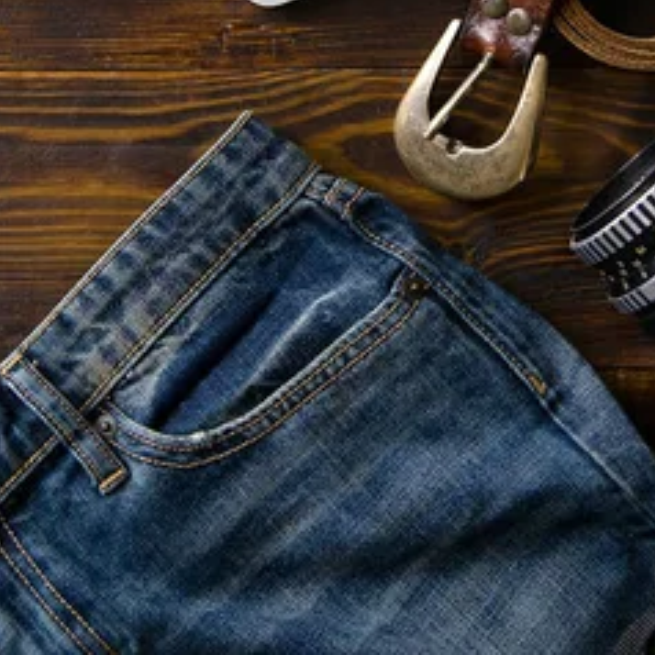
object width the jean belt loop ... 1.2cm
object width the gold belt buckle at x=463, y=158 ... 5.5cm
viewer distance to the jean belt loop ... 90.3cm
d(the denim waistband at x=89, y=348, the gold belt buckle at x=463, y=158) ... 16.0cm
